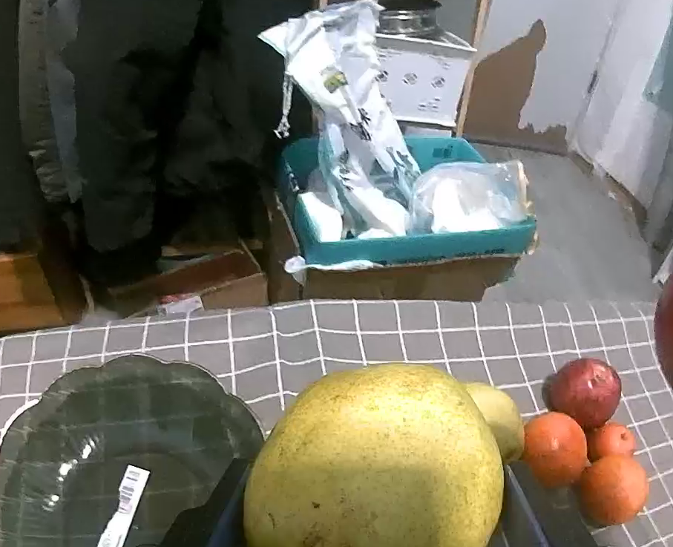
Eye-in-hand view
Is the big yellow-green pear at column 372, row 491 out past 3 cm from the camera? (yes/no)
Yes

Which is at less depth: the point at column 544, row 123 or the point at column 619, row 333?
point at column 619, row 333

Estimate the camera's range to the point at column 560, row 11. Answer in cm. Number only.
141.0

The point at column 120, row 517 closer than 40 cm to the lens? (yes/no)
Yes

